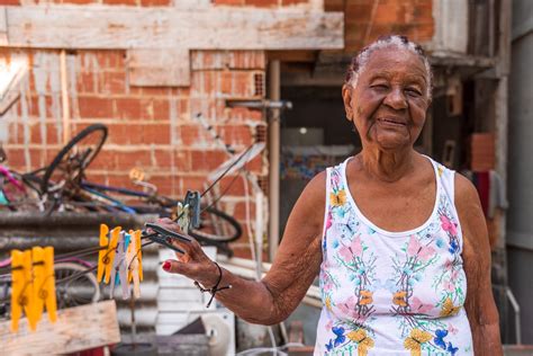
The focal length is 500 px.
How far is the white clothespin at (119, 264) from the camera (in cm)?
133.2
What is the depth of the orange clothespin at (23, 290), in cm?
105.2
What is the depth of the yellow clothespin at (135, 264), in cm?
136.1
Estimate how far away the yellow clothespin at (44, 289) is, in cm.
109.4
